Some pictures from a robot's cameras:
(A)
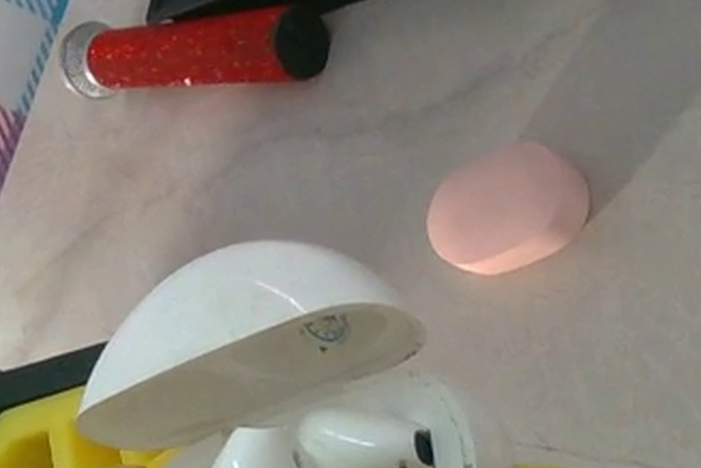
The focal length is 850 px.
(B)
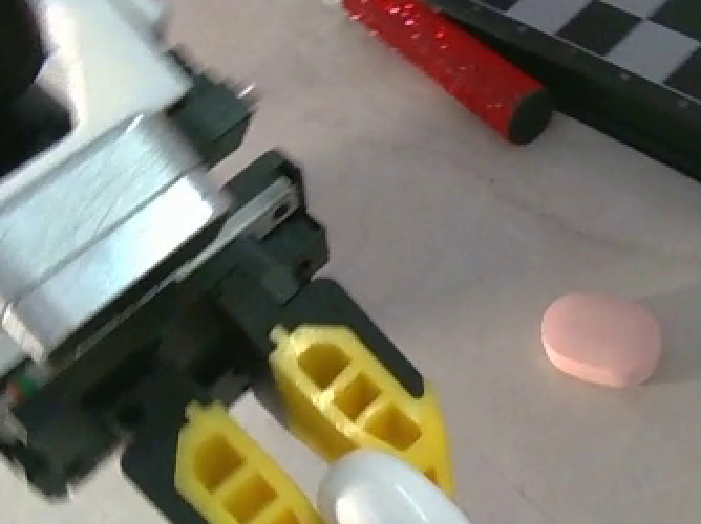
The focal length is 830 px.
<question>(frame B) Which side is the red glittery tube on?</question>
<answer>right</answer>
